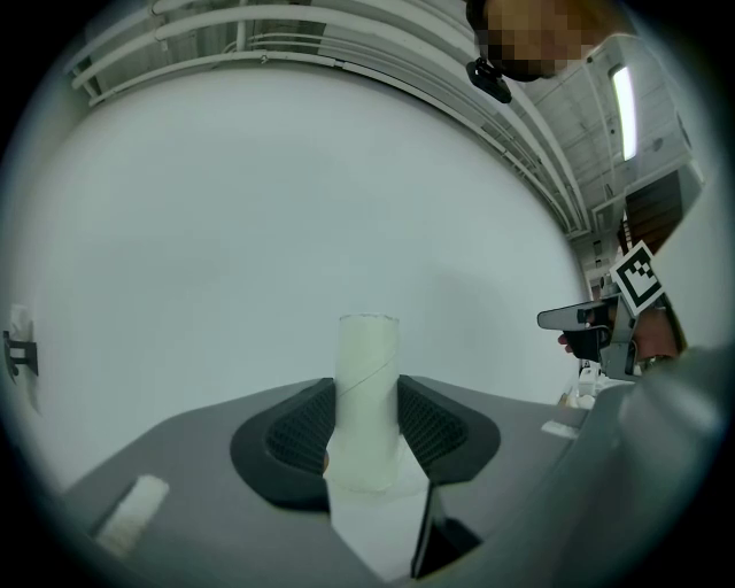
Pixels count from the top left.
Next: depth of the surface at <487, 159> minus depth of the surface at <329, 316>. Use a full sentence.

From the camera, the surface at <487, 159> is more distant than the surface at <329, 316> by 0.609 m.

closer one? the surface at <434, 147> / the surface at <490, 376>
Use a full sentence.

Between the surface at <490, 376> and the surface at <434, 147>, the nearer to the camera turns out to be the surface at <490, 376>.

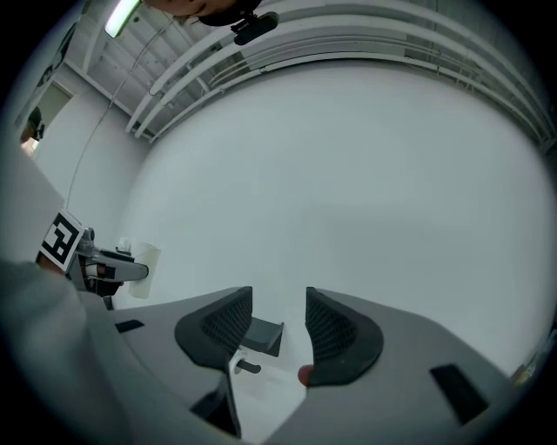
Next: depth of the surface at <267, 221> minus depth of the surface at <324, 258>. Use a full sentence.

From the camera, the surface at <267, 221> is more distant than the surface at <324, 258> by 0.070 m.

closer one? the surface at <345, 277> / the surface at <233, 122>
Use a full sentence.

Between the surface at <233, 122> and the surface at <345, 277>, the nearer to the camera turns out to be the surface at <345, 277>.

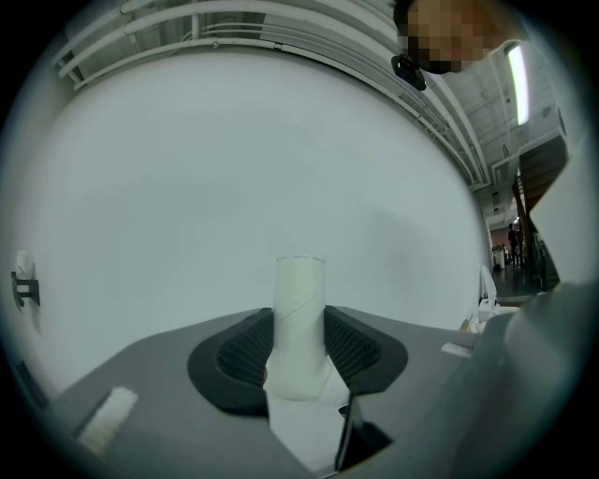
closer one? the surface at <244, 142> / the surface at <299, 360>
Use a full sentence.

Between the surface at <299, 360> and the surface at <244, 142>, the nearer to the camera turns out to be the surface at <299, 360>.

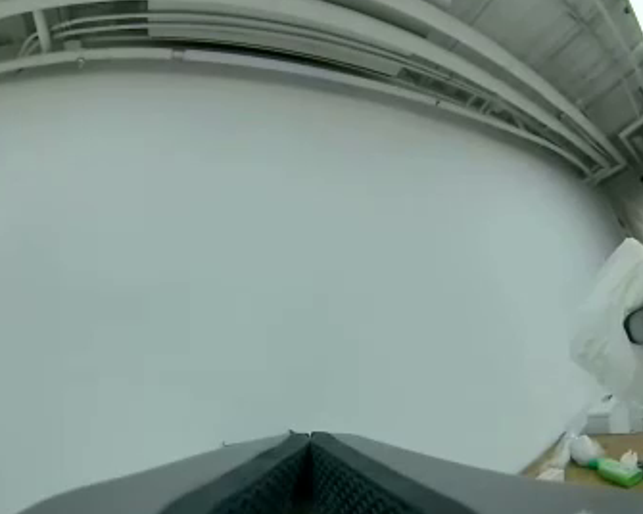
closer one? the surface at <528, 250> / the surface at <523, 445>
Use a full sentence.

Between the surface at <523, 445> and the surface at <528, 250>, the nearer to the camera turns out to be the surface at <523, 445>.

